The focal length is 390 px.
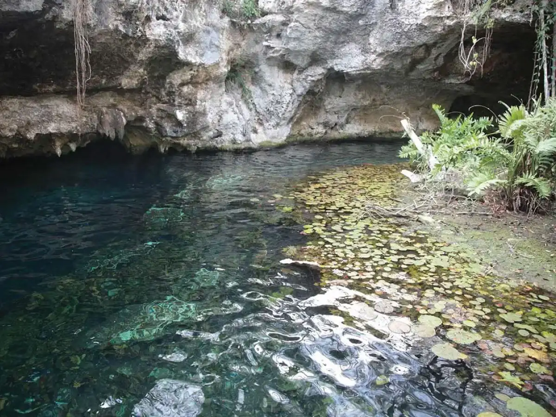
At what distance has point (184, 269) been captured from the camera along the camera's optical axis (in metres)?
4.15

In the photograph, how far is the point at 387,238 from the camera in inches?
193

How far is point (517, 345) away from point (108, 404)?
114 inches

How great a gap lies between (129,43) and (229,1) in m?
3.23

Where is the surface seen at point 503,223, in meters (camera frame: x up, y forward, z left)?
(-0.20, 5.25, -3.07)

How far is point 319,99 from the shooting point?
12.5m

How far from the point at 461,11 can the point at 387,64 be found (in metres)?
2.19

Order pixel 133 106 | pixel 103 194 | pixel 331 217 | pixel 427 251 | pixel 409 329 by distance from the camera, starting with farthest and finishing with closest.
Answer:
pixel 133 106, pixel 103 194, pixel 331 217, pixel 427 251, pixel 409 329

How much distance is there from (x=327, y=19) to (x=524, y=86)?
6598 mm

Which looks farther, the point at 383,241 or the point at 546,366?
the point at 383,241

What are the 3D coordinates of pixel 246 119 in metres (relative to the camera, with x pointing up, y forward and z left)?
(2.55, 11.05, 0.91)

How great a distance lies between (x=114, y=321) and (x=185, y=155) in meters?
7.68

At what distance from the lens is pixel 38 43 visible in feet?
22.6

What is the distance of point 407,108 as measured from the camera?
13461mm

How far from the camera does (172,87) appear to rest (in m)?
9.24

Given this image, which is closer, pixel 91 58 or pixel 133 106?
pixel 91 58

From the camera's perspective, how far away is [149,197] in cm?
673

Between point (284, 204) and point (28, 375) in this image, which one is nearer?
point (28, 375)

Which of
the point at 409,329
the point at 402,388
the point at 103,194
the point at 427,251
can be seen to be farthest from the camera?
the point at 103,194

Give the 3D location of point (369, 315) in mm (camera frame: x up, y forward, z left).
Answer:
(-921, 3324, -786)

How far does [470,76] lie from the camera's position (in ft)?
33.7

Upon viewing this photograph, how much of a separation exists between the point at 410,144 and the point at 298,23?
180 inches

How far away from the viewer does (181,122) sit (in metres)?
9.82
